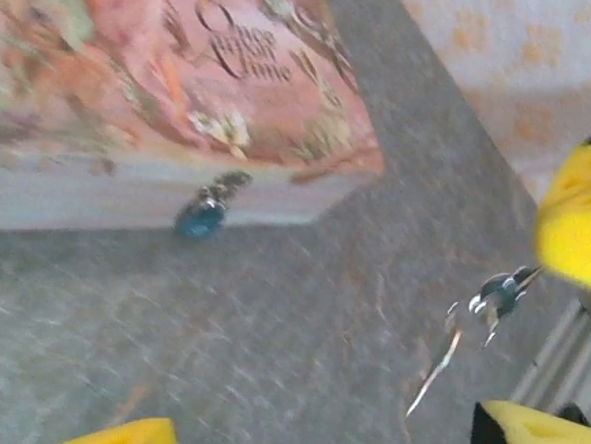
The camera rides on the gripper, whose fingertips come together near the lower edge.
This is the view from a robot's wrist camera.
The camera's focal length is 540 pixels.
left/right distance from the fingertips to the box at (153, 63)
left 9.3 cm
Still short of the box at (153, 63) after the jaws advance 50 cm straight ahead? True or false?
false
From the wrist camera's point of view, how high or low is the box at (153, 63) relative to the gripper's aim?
up 2.8 cm
